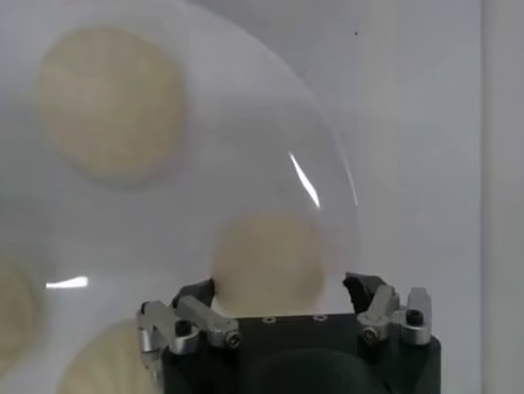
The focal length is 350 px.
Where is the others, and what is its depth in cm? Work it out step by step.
Location: (112, 102)
Edges: (96, 177), (125, 30)
Size in the image = sqrt((125 - 96)**2 + (177 - 30)**2) = 150 px
True size ~ 9.2 cm
Distance from the camera = focal length * true size / size in the image = 350 * 9.2 / 150 = 21.5 cm
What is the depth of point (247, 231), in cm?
25.5
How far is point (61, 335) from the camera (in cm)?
21.0
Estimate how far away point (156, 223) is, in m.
0.233
